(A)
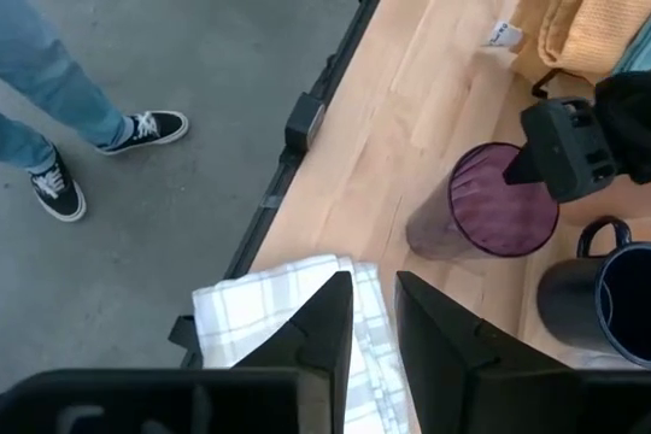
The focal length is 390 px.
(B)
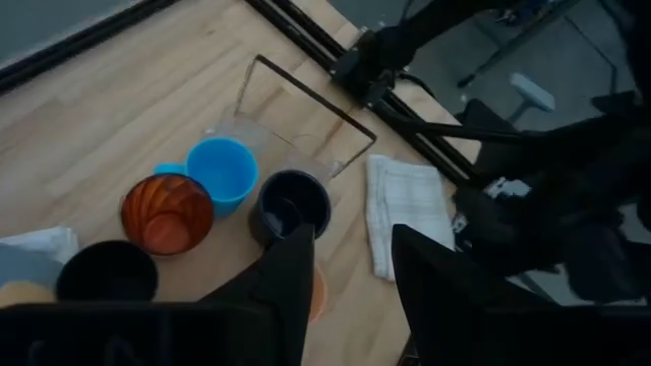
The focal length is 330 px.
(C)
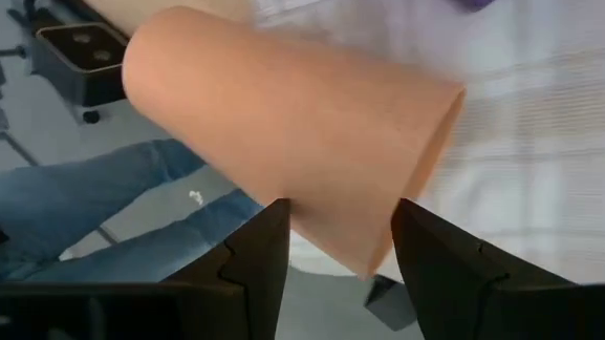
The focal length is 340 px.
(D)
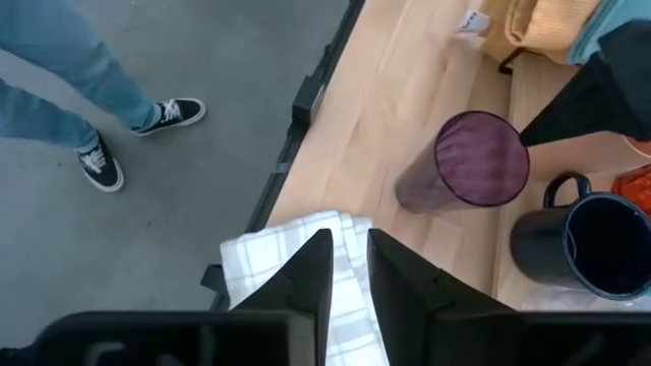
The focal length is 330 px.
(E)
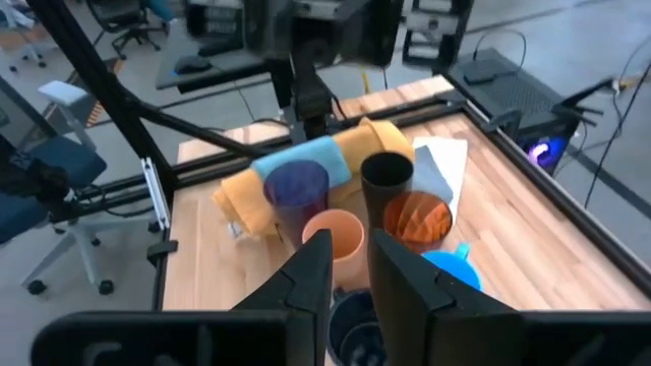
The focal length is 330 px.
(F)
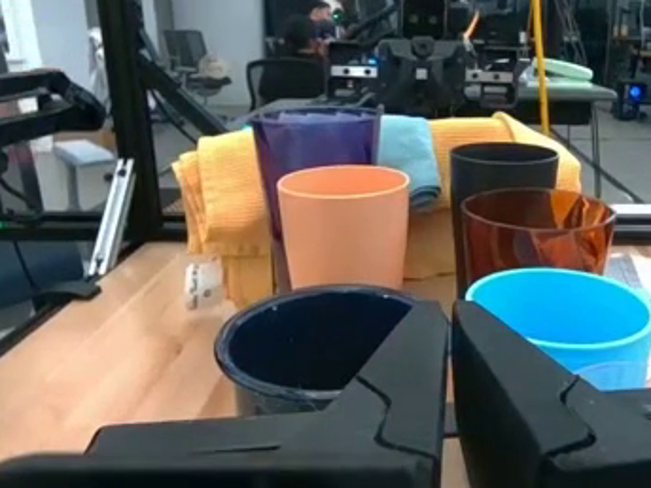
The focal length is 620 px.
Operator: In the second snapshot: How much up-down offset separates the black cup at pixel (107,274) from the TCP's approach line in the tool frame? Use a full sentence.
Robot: In the end effector's frame, the black cup at pixel (107,274)'s up/down displacement from the approach line is 12.7 cm down.
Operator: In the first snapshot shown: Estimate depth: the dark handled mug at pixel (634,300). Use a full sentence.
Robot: The z-distance from the camera to the dark handled mug at pixel (634,300) is 38.3 cm.
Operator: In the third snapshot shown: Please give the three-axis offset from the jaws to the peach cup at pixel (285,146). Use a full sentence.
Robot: The hand-frame displacement from the fingertips to the peach cup at pixel (285,146) is 2.0 cm left, 1.9 cm up and 1.0 cm forward.
